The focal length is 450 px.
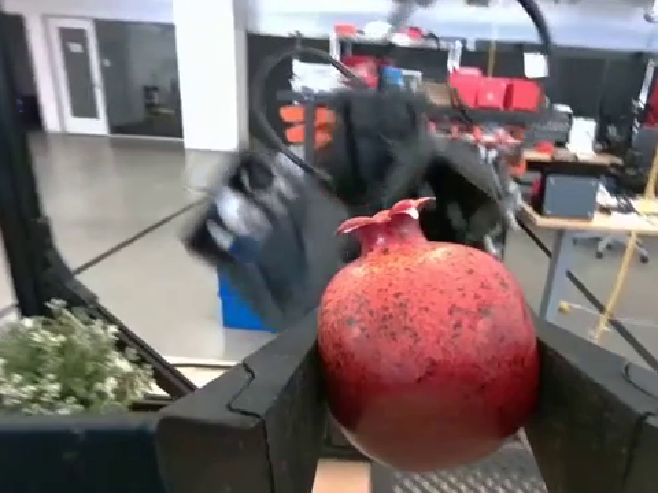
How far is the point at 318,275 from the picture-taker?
16.9cm

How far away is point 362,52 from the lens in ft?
13.130

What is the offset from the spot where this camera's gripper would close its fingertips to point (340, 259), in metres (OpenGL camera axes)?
(-0.016, 0.014, -0.065)

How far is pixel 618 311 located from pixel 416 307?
10.659 ft

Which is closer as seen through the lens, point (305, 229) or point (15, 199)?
point (305, 229)

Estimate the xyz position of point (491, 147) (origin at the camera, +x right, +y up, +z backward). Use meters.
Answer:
(0.753, 0.459, -1.970)

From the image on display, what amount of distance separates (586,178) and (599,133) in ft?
10.230

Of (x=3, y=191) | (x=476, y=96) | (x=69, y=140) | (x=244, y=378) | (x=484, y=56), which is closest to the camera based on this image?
(x=244, y=378)

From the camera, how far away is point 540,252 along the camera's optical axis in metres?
3.526

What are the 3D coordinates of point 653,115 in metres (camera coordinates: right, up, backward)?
(3.318, 1.343, -4.170)

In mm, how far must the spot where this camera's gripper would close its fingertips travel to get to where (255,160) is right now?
116

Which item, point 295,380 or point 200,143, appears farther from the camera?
point 200,143

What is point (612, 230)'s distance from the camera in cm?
183.8

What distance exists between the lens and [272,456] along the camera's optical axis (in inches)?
2.46

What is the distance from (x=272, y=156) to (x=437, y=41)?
13.818ft

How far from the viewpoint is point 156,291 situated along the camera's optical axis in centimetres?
285.1

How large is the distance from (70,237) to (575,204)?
3.481m

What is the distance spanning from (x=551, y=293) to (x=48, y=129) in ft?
19.822

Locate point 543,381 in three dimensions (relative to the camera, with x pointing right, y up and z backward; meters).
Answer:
(0.040, -0.025, -0.079)

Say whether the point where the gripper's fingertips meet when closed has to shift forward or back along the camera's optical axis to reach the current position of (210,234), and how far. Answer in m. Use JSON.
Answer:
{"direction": "forward", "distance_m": 0.093}

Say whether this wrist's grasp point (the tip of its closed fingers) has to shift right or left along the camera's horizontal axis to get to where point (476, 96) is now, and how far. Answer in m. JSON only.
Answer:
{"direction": "right", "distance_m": 0.642}

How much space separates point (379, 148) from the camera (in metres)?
0.260

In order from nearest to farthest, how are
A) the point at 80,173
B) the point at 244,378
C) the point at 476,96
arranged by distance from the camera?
the point at 244,378, the point at 476,96, the point at 80,173

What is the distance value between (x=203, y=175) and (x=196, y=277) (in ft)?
7.698

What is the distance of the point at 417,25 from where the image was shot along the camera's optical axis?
423.0cm

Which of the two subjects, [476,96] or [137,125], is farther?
[137,125]

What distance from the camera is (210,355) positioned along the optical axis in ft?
7.297
